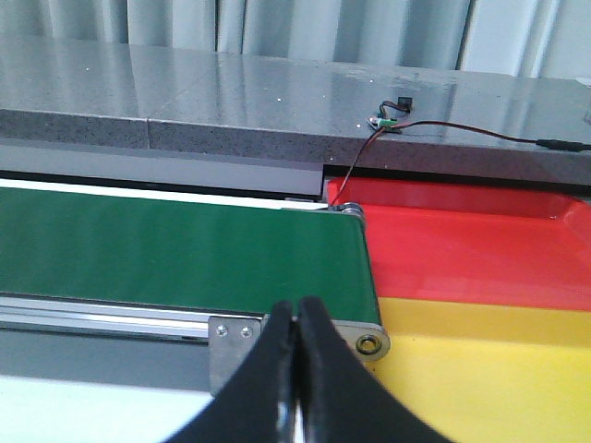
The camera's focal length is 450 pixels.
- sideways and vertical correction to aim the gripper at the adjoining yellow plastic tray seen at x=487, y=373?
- right 142 mm and down 165 mm
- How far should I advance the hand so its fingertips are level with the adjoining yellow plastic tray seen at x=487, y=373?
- approx. 184 mm
